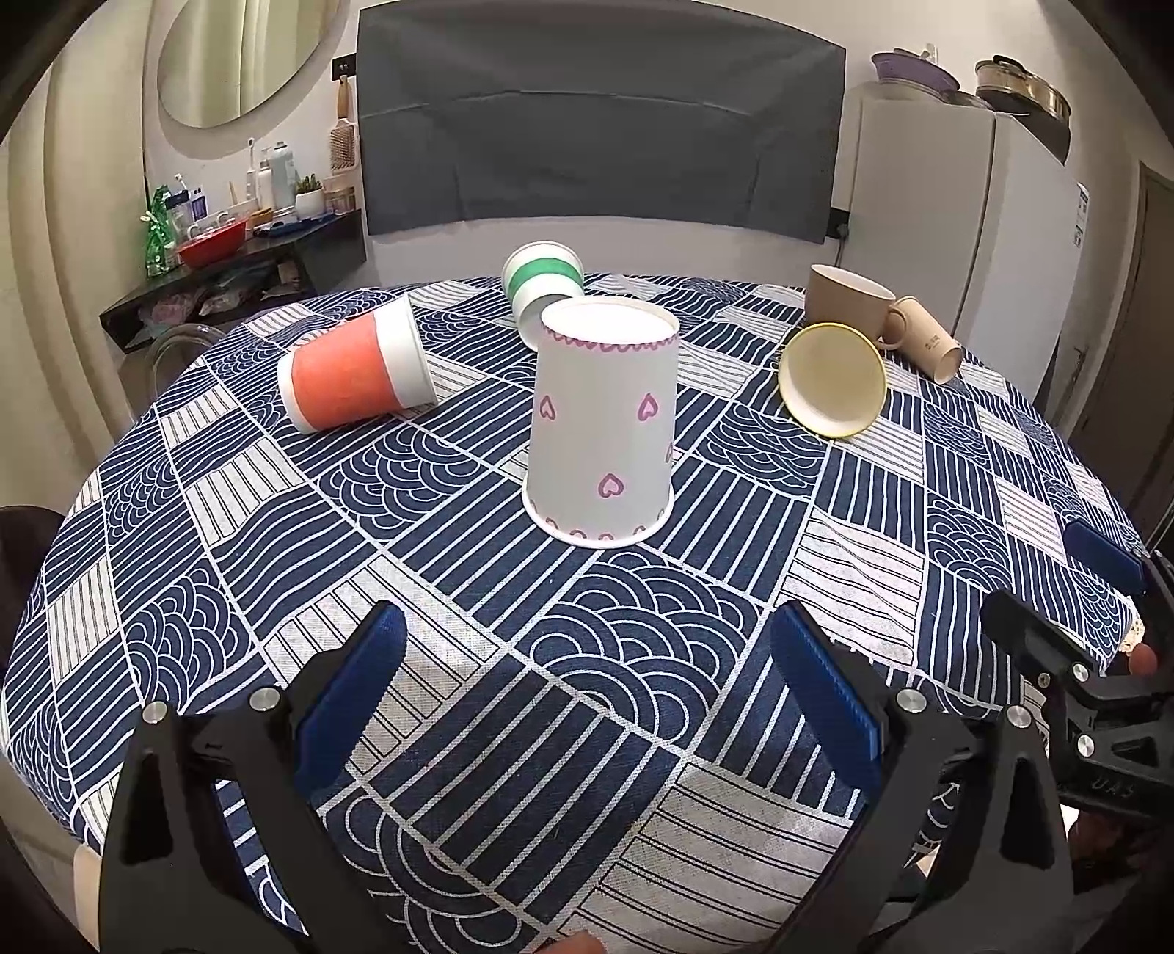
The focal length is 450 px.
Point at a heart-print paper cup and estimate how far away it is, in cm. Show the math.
Position in the image: (602, 434)
Edge pixels: (532, 420), (674, 425)
Apparent size = sqrt((674 - 532)**2 + (425 - 420)**2) = 142 px
Real size ~ 5.6 cm
Depth = focal length * real size / apparent size = 450 * 5.6 / 142 = 17.7 cm
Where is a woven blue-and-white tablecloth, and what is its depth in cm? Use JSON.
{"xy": [661, 661], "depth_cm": 15.3}
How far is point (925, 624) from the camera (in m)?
0.158
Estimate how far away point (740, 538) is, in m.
0.201
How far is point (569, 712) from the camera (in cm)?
13.7
